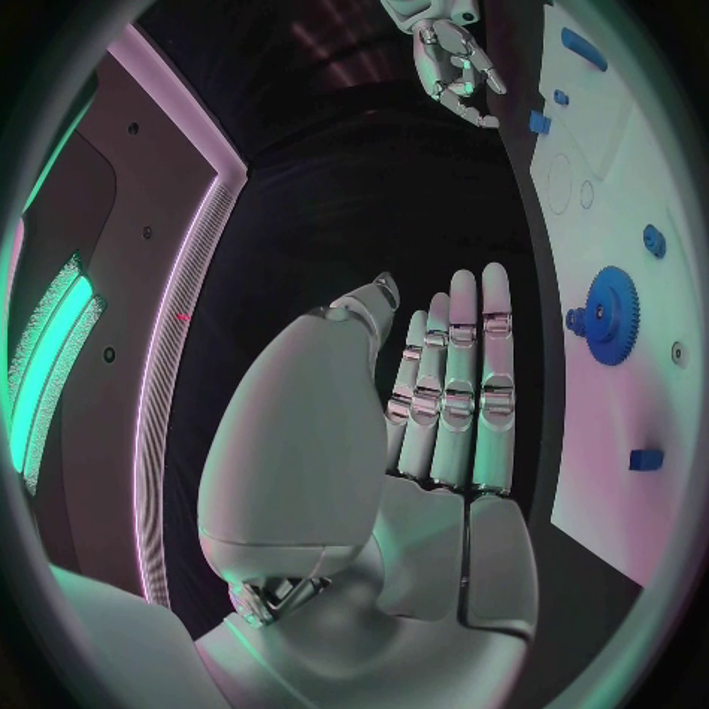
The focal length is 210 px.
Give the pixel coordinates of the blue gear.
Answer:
(609, 315)

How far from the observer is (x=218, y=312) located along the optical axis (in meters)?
1.04

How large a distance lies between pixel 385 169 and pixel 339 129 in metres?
0.54

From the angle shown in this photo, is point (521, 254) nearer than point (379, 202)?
Yes

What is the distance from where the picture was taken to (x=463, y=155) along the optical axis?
71.1cm

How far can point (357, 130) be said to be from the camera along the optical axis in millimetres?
969

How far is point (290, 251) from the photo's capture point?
0.91 meters

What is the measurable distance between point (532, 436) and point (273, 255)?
1.19m

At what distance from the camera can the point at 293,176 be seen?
1.10 meters

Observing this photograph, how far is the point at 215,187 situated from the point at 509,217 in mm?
2001

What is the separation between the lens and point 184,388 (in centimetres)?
103.2

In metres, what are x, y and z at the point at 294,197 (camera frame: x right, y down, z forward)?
(-0.346, -0.725, 1.019)

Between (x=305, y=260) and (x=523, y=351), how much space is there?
34.61 inches

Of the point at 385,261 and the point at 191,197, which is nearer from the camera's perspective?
the point at 385,261

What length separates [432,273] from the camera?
64.6 cm

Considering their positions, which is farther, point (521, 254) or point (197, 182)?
point (197, 182)

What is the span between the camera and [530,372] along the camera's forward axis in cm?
46.1

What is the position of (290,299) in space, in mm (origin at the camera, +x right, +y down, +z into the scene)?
(-274, -189, 834)
